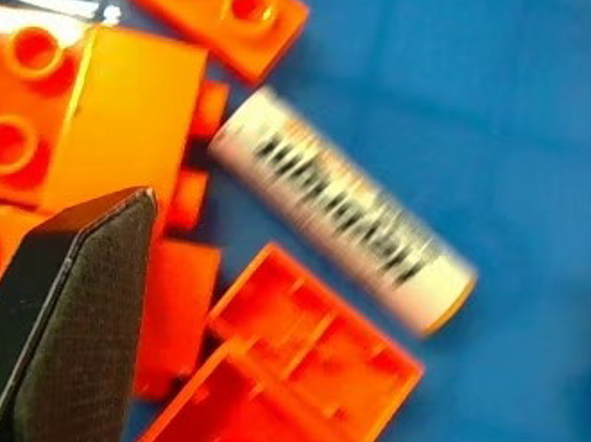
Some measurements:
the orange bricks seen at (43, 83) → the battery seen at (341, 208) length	5 cm
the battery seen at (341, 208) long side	5 cm
